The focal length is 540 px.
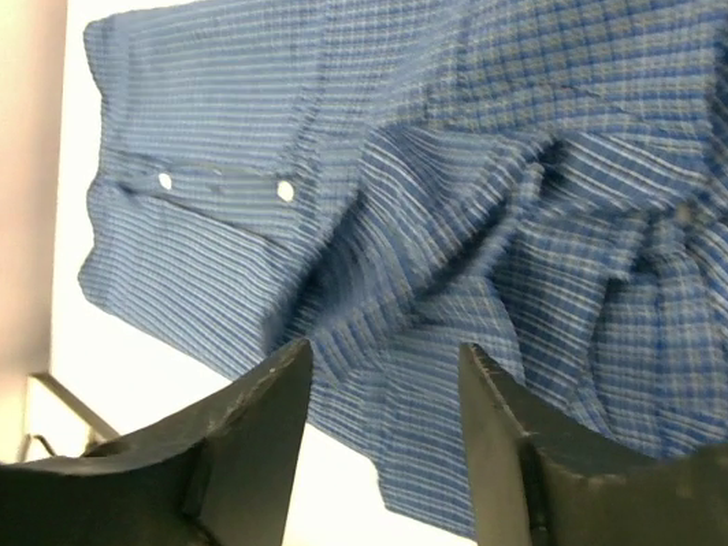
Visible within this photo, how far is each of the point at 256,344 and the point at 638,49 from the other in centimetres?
29.5

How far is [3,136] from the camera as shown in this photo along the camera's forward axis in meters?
0.689

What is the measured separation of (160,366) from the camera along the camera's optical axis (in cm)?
52.3

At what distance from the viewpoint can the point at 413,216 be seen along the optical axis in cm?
25.1

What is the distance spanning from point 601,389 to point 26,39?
2.530 ft

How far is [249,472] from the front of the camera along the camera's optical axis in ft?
0.304

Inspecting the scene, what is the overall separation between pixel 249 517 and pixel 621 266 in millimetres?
166

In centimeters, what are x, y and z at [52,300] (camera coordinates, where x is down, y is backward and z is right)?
(3.8, -75.5, -42.2)

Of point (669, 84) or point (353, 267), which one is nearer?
point (669, 84)

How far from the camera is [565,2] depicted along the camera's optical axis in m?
0.210

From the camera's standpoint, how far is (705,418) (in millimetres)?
192

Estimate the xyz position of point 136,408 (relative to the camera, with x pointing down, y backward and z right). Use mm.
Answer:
(139, -561, -232)

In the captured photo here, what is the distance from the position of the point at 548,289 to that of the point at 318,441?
208 mm

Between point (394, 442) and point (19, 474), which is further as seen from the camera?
point (394, 442)

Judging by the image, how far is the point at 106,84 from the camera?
576 millimetres

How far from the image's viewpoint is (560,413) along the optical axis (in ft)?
0.297

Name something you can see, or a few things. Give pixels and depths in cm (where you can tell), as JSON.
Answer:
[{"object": "knot-like pucker", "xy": [665, 223], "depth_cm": 19.9}, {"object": "button band", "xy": [221, 188]}]

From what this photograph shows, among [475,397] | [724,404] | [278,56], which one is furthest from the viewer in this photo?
[278,56]
